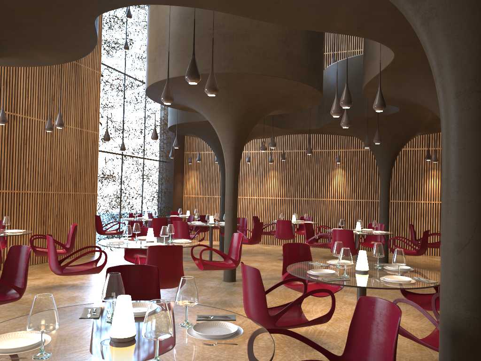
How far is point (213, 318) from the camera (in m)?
2.712
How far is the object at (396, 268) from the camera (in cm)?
483.8
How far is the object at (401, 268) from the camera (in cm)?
483.8
